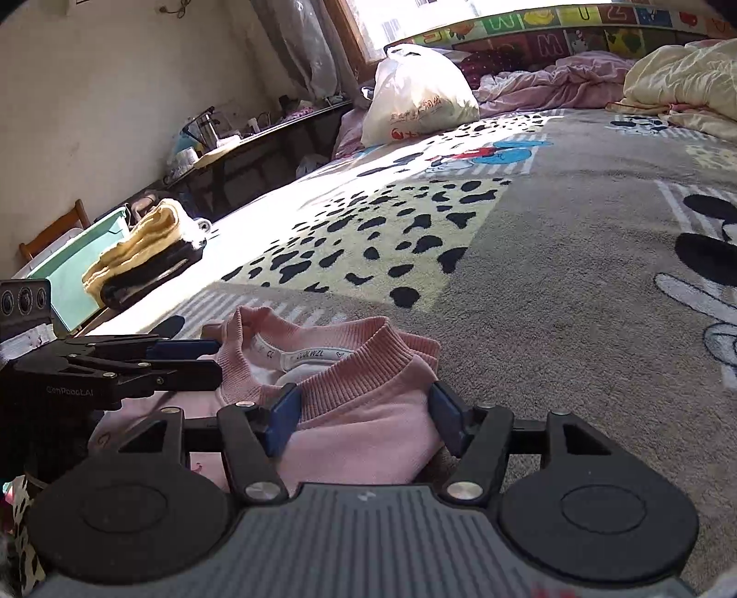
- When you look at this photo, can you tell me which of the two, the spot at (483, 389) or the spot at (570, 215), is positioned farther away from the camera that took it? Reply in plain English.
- Comparing the spot at (570, 215) and the spot at (483, 389), the more distant object is the spot at (570, 215).
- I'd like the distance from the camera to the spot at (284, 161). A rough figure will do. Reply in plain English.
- As far as I can tell, the spot at (284, 161) is 211cm from the camera.
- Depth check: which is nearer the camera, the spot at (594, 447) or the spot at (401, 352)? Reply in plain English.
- Of the spot at (401, 352) and the spot at (594, 447), the one nearer the lens is the spot at (594, 447).
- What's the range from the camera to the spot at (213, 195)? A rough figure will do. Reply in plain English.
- From the viewpoint of this photo, the spot at (213, 195) is 140cm away.
